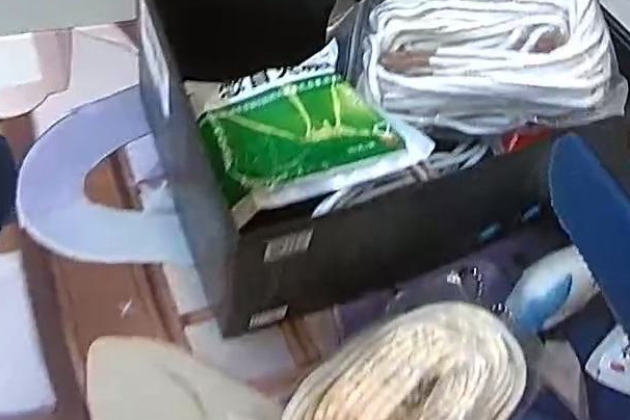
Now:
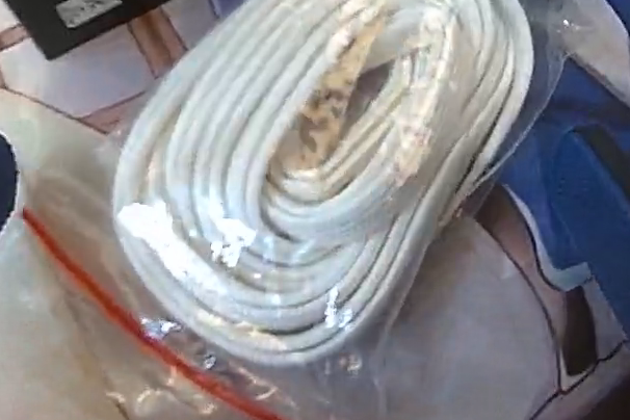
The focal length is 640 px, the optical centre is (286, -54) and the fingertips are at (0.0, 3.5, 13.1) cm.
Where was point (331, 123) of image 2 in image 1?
[413, 412]
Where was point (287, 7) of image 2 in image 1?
[391, 348]
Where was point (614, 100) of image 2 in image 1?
[564, 408]
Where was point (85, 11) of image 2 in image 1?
[264, 319]
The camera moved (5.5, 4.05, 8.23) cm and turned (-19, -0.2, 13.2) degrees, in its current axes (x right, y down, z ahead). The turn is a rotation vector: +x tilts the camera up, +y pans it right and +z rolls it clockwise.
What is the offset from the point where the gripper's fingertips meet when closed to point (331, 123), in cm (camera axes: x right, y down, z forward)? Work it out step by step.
Same point in image 1: (413, 412)
Lens distortion: too large to triangulate
Depth: about 10.0 cm
Right of the camera = (x - centre x) * depth / focal length = (331 - 286) * 10.0 / 640 = 0.7 cm
Down from the camera = (y - centre y) * depth / focal length = (123 - (-54)) * 10.0 / 640 = 2.8 cm
From the fingertips = (right, down, depth) - fingertips = (0.7, 2.8, 10.0) - (0.0, 3.5, 13.1) = (0.7, -0.7, -3.1) cm
Between the fingers? maybe
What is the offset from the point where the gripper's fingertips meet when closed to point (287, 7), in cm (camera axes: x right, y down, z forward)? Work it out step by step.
Same point in image 1: (391, 348)
Lens distortion: too large to triangulate
Depth: about 11.1 cm
Right of the camera = (x - centre x) * depth / focal length = (287 - 286) * 11.1 / 640 = 0.0 cm
Down from the camera = (y - centre y) * depth / focal length = (7 - (-54)) * 11.1 / 640 = 1.1 cm
From the fingertips = (right, down, depth) - fingertips = (0.0, 1.1, 11.1) - (0.0, 3.5, 13.1) = (0.0, -2.4, -2.0) cm
Between the fingers? no
